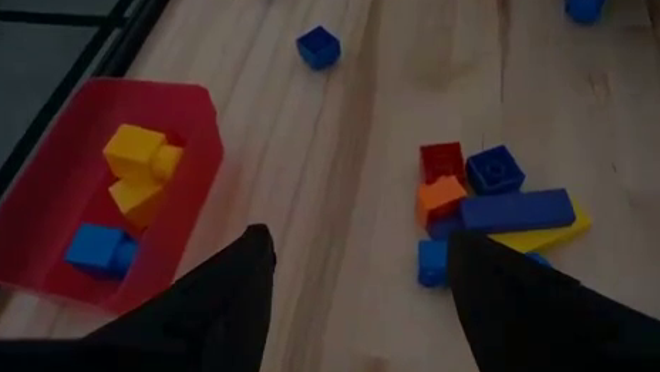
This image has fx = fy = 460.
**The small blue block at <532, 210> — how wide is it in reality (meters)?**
0.027 m

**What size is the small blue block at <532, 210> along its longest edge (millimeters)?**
77 mm

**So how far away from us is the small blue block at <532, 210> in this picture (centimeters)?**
32.5 cm

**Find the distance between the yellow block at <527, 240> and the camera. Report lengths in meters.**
0.327 m

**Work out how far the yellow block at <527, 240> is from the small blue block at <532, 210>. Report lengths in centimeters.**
2.2 cm

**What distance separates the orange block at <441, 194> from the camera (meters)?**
0.337 m

